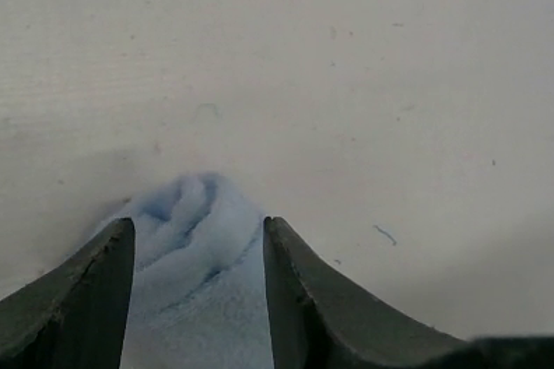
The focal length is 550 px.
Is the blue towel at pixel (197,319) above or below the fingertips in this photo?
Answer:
Below.
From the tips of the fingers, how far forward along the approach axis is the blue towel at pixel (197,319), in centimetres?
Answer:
~2.1 cm.
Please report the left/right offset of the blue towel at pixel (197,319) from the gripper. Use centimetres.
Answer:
0.6 cm left.
